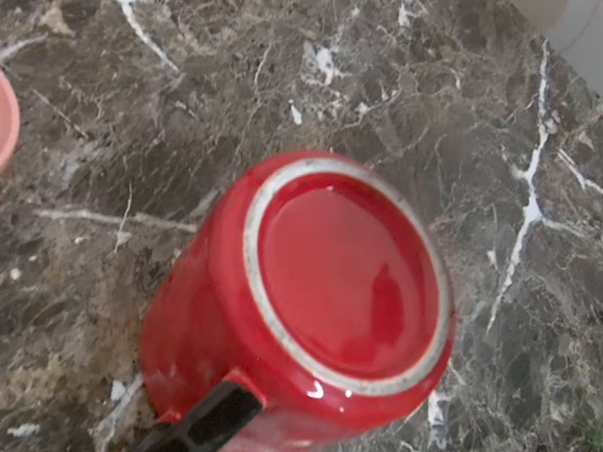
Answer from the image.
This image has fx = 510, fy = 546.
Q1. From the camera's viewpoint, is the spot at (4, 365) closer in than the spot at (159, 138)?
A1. Yes.

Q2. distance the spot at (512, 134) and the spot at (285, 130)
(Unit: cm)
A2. They're about 18.1 cm apart.

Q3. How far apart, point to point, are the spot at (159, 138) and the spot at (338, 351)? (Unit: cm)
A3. Best guess: 14.9 cm.

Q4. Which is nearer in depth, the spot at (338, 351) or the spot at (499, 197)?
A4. The spot at (338, 351) is the nearer one.

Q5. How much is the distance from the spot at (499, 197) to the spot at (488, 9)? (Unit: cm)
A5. That's roughly 16.6 cm.

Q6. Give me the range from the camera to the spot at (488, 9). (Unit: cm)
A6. The camera is 44.4 cm from the spot at (488, 9).

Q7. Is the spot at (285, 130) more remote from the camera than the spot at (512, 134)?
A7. No.

